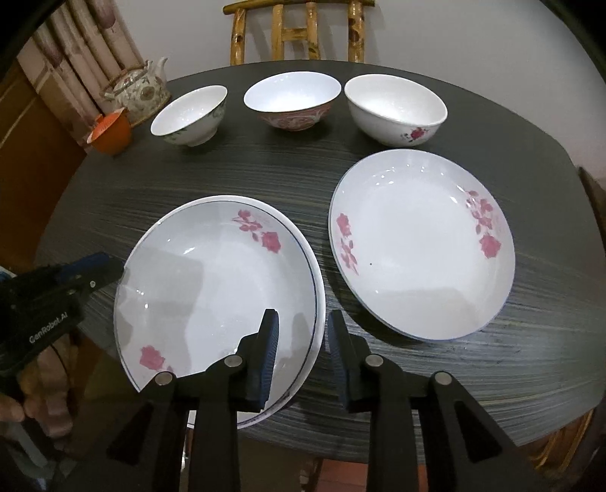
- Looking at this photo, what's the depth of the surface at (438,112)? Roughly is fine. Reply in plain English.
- Maybe 7 in.
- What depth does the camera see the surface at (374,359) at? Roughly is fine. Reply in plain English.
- It's roughly 3 in from the lens.
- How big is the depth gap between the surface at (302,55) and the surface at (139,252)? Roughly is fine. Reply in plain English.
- The surface at (302,55) is 13 in farther back.
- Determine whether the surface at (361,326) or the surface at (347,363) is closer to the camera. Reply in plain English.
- The surface at (347,363).
